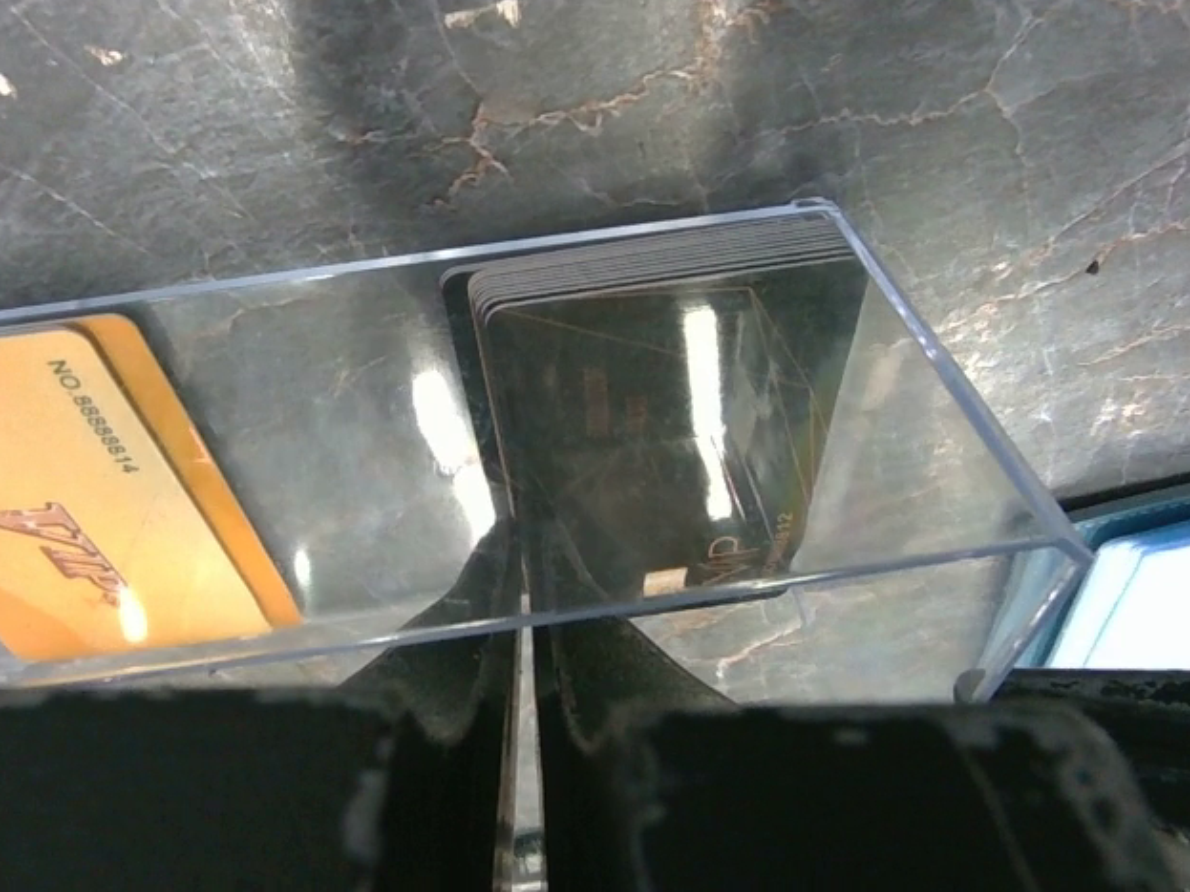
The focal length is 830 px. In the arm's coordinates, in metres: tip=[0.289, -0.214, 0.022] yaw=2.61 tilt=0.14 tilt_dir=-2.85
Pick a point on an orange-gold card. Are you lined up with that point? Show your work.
Orange-gold card: pixel (4, 444)
Going straight down, the gripper lands at: (521, 490)
Offset right in the picture ≈ -0.083 m
Offset up in the picture ≈ 0.025 m
Picture right, in the arm's axes = (cos(yaw), sin(yaw)) = (cos(2.61), sin(2.61)) = (-0.862, 0.507)
Picture up, in the arm's axes = (-sin(yaw), cos(yaw)) = (-0.507, -0.862)
Move = offset right × picture right + offset up × picture up = -0.083 × (-0.862, 0.507) + 0.025 × (-0.507, -0.862) = (0.059, -0.064) m
New position = tip + move = (0.289, -0.214) + (0.059, -0.064) = (0.348, -0.278) m
Distance to move = √(0.059² + (-0.064)²) = 0.087 m
Lined up (within 0.02 m)? 0.087 ≥ 0.02, so no
